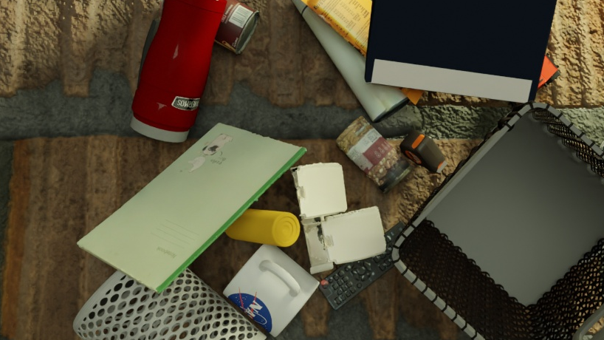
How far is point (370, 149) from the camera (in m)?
0.936
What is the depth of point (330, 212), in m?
0.821
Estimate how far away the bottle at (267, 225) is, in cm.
88.8
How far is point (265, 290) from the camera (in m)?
0.838
